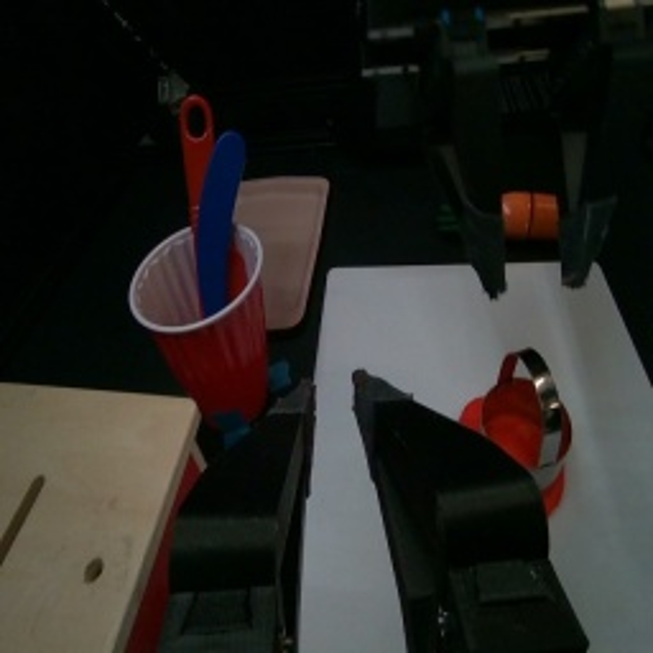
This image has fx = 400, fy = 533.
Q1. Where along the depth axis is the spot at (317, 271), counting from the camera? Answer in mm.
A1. Looks like 431 millimeters.

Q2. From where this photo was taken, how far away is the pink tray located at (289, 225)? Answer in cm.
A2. 48.2 centimeters, roughly.

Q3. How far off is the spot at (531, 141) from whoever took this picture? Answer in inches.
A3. Maybe 19.7 inches.

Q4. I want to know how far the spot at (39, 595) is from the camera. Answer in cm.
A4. Depth: 19.8 centimeters.

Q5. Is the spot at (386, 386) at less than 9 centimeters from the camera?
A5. no

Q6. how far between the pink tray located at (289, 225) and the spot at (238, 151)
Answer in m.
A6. About 0.171 meters apart.

